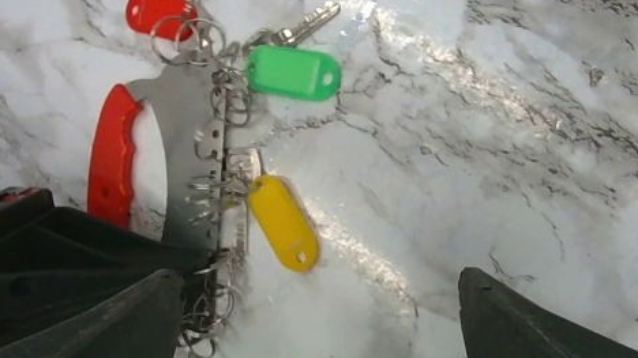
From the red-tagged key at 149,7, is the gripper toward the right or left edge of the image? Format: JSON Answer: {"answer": "right"}
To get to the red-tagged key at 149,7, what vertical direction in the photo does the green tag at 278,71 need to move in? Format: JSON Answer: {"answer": "up"}
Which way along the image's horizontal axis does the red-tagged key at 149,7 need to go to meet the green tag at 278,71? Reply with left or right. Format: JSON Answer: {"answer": "right"}
